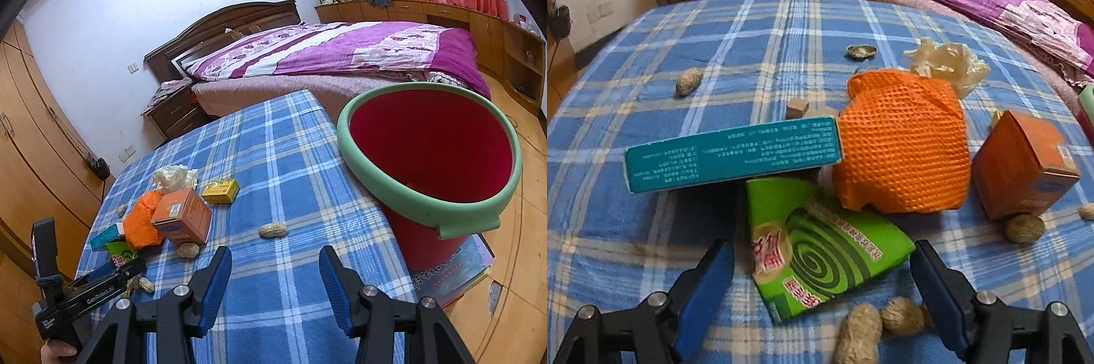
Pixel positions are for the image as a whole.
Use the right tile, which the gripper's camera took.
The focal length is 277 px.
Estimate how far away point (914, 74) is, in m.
0.15
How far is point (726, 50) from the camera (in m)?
0.22
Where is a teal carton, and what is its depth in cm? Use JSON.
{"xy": [734, 155], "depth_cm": 9.9}
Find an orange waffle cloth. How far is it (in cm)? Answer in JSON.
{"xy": [904, 155], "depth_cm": 11.6}
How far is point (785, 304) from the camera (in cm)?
10.3
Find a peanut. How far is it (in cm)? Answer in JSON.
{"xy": [859, 339], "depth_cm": 9.1}
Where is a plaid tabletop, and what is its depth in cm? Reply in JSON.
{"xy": [603, 232], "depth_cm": 11.5}
